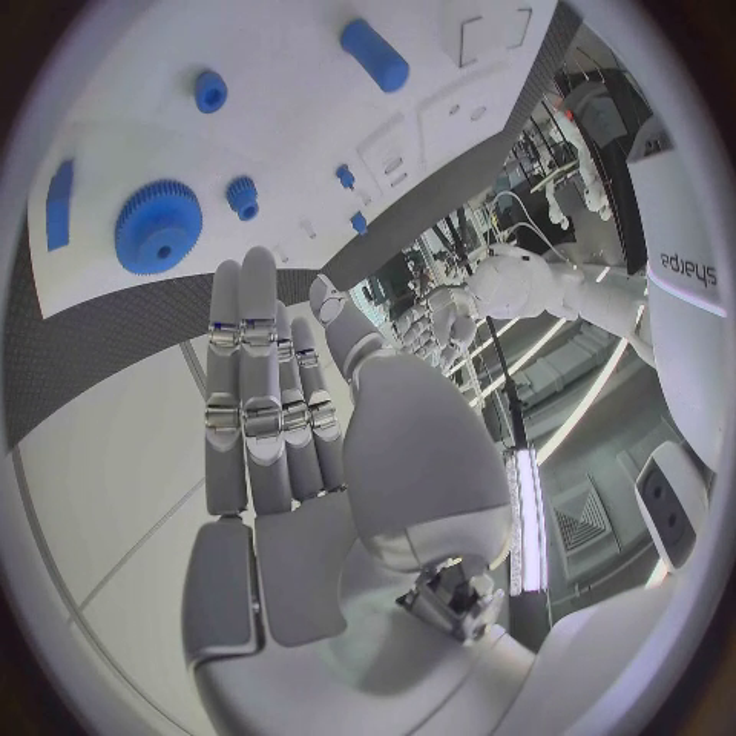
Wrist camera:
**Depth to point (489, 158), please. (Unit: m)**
0.301 m

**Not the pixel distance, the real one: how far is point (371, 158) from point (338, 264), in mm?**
272 mm

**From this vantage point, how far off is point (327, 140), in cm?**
12.4 cm

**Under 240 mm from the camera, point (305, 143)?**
yes

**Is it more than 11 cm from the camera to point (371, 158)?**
yes

